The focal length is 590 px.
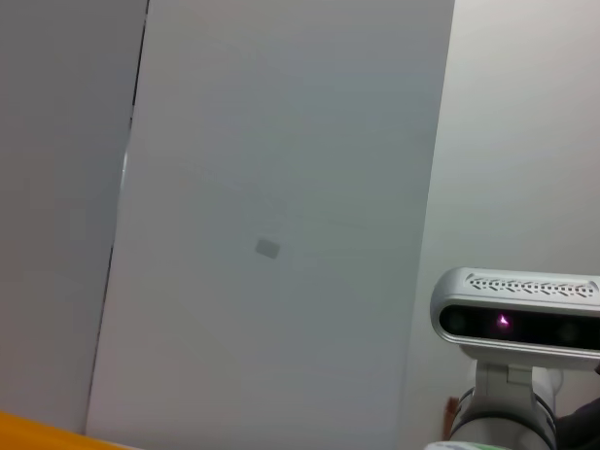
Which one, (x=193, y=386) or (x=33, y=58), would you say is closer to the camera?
(x=33, y=58)

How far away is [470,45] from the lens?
243.0 cm

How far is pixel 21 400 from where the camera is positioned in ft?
2.077

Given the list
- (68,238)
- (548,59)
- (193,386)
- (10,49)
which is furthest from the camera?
(548,59)

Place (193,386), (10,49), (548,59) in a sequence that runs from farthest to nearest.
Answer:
(548,59) > (193,386) > (10,49)

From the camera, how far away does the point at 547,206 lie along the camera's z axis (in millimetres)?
2458

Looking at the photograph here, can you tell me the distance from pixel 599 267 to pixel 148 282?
7.314 ft

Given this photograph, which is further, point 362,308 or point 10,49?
point 362,308

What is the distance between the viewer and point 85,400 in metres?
0.777

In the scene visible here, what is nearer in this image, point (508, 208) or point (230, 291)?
point (230, 291)

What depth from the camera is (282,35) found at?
2.620 ft

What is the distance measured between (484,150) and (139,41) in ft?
6.304

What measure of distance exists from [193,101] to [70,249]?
253 mm

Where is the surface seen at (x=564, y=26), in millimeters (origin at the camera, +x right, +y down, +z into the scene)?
(1067, -802, 2426)

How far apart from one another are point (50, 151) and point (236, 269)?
0.282 m

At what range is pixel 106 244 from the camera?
775 millimetres

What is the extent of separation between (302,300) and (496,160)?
6.145 ft

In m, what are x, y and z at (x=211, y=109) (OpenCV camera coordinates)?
(-0.118, -0.155, 0.795)

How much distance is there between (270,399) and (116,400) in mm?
204

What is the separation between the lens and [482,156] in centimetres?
244.7

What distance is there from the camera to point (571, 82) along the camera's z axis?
2427 mm

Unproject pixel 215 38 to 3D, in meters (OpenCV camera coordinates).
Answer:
(-0.113, -0.250, 0.797)

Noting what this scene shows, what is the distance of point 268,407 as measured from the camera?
790 millimetres
